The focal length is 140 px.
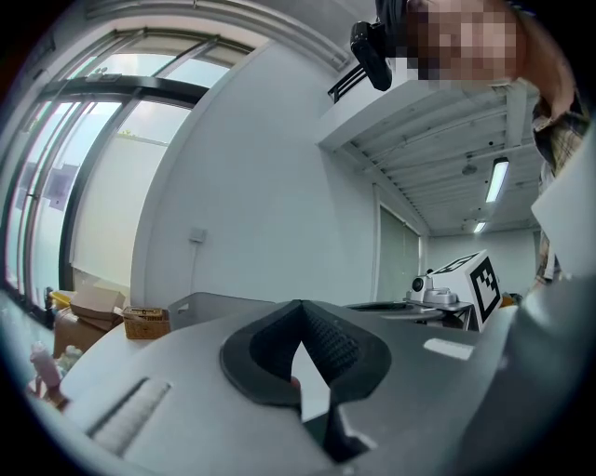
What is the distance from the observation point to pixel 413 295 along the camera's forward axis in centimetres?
16.0

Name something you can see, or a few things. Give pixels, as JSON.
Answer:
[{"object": "basket", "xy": [215, 302]}]
